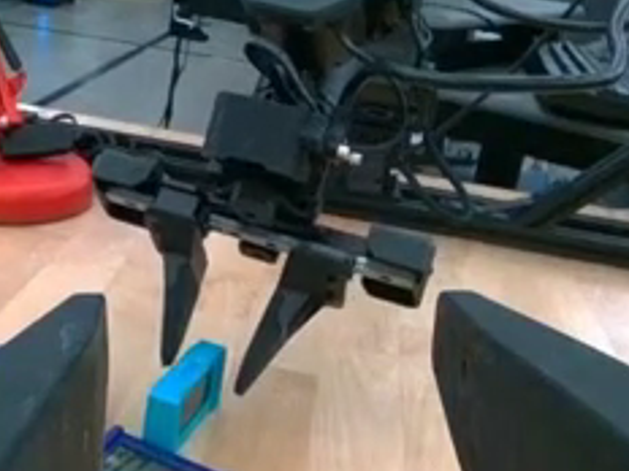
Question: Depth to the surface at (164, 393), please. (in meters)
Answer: 0.397

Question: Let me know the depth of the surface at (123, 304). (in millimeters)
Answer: 540

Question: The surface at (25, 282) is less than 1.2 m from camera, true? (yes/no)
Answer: Yes

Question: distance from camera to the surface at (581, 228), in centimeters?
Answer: 78.8

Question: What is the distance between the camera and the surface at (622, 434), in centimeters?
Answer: 7.4

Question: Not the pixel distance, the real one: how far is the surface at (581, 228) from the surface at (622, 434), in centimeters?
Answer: 74.2

